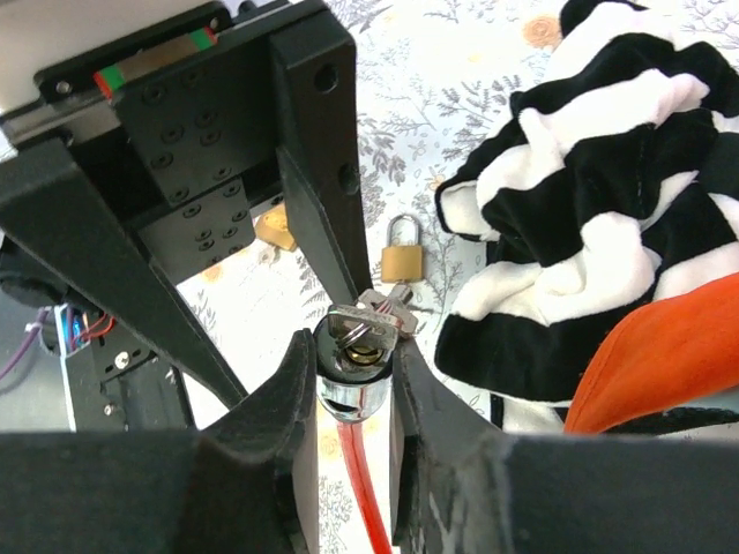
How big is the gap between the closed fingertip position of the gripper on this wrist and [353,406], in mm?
19

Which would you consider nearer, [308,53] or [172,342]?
[308,53]

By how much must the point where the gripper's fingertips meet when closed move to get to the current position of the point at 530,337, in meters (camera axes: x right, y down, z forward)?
(0.111, 0.021, 0.185)

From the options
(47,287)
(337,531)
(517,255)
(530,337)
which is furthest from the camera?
(47,287)

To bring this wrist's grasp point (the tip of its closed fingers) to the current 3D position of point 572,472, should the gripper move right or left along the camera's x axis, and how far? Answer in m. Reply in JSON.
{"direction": "right", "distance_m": 0.017}

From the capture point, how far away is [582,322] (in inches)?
11.76

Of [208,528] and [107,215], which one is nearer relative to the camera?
[208,528]

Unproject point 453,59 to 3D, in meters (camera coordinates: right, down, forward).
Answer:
(0.084, -0.219, 0.504)

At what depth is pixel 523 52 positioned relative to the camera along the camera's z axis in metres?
0.482

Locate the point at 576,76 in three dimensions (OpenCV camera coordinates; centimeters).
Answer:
(15.8, -15.2, 38.2)

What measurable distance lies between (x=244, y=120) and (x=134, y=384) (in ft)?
1.411

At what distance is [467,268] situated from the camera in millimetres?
429

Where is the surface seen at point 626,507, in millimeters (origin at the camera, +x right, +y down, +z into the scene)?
(16, 15, 31)

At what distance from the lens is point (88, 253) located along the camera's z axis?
0.122 metres

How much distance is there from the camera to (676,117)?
0.328 metres

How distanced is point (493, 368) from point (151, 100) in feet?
0.955

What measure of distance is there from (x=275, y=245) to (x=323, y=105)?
368mm

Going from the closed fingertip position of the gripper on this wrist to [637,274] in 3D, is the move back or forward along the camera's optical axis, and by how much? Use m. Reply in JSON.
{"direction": "forward", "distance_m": 0.139}

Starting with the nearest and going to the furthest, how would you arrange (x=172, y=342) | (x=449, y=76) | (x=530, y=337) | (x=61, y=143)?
(x=61, y=143)
(x=172, y=342)
(x=530, y=337)
(x=449, y=76)

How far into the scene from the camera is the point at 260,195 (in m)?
0.196

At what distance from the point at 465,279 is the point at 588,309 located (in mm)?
140

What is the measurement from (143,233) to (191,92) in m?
0.055

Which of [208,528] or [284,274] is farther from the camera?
[284,274]

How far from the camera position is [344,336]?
13.8 centimetres

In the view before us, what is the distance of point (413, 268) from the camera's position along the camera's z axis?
0.434 metres

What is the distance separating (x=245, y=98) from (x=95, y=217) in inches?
1.99

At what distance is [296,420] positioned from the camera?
0.270 feet
